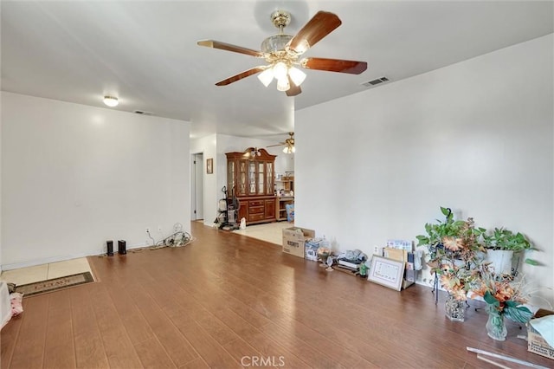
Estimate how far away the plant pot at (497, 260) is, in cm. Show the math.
Endpoints: (485, 258), (512, 258)
Physical size ≈ 27.1 cm
Size in the image = 512 - 485 = 27 px
Focal length ≈ 260 px
Distance = focal length * physical size / size in the image = 260 * 27.1 / 27 = 261.0 cm
